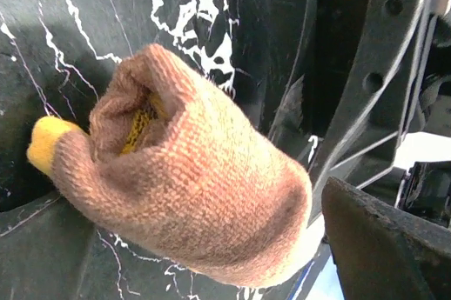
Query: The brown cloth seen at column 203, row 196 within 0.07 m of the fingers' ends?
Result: yes
